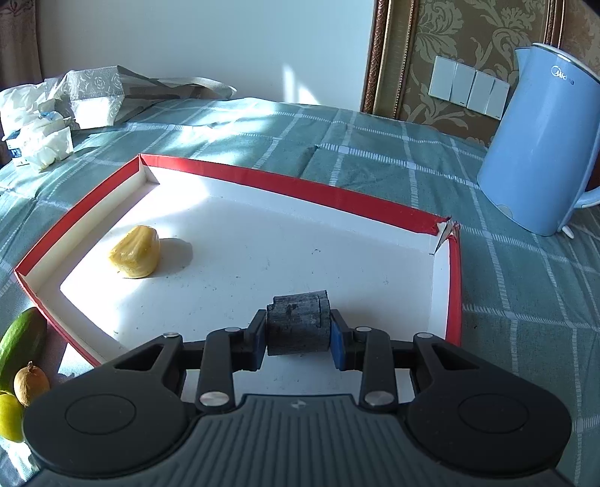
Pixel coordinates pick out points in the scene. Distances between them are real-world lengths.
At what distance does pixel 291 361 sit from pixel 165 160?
23.0cm

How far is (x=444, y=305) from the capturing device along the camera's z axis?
165mm

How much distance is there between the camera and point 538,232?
10.22 inches

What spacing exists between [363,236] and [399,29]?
447mm

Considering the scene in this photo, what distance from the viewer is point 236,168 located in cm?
23.9

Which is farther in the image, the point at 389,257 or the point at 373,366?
the point at 389,257

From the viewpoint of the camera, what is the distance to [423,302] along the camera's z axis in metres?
0.186

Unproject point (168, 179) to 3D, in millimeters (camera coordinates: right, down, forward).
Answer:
(-135, -74, 268)

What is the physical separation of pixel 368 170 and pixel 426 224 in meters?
0.131

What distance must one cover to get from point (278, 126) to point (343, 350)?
0.378 metres

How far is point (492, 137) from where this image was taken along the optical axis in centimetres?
47.0

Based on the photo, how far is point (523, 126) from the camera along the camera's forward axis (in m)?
0.231

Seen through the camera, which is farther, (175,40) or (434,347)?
(175,40)

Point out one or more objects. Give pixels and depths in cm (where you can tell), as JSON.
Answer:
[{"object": "blue kettle", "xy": [540, 146]}, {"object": "red-walled white tray", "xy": [285, 178], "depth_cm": 22.9}, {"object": "dark chunk", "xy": [298, 326], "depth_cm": 12.5}]

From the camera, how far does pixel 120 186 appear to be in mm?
246

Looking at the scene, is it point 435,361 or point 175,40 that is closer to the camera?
point 435,361

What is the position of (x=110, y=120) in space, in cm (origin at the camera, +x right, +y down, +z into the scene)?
(-33.9, -23.4, 38.8)

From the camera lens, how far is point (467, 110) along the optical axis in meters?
0.452
